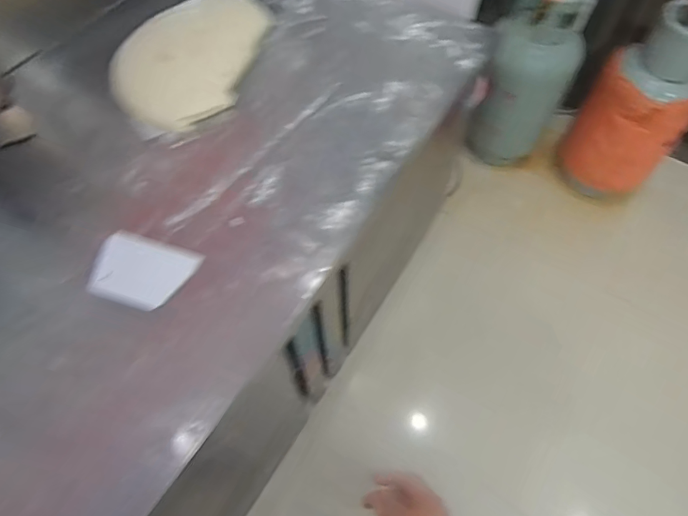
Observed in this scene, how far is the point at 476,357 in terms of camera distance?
1.50 m

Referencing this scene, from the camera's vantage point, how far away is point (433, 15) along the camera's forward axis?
3.477 feet

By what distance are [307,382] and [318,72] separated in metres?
0.66

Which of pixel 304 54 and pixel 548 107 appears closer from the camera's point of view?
pixel 304 54

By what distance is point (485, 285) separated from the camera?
57.85 inches

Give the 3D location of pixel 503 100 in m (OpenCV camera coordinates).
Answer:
(0.529, -0.520, 1.518)

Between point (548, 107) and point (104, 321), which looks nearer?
point (104, 321)

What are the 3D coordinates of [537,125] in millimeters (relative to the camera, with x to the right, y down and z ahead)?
(662, -452, 1568)

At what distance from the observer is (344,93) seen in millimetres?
900

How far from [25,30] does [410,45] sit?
0.82 metres

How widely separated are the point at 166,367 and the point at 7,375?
212 millimetres

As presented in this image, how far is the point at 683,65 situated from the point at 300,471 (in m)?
1.55

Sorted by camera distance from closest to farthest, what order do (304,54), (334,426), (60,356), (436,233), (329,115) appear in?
(60,356) < (329,115) < (304,54) < (334,426) < (436,233)

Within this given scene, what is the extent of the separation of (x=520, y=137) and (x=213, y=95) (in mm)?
1112

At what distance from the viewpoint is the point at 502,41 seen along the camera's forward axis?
146.0 cm

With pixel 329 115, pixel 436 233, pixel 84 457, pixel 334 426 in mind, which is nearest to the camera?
pixel 84 457

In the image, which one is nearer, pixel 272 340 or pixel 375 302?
pixel 272 340

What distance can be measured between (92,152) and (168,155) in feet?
0.40

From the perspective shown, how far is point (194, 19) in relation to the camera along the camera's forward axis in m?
0.96

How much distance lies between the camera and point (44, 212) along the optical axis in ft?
2.55

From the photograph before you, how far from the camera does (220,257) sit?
2.403 feet

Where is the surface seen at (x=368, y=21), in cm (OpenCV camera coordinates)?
(5.8, -53.3, 105.3)

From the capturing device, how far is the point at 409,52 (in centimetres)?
100.6
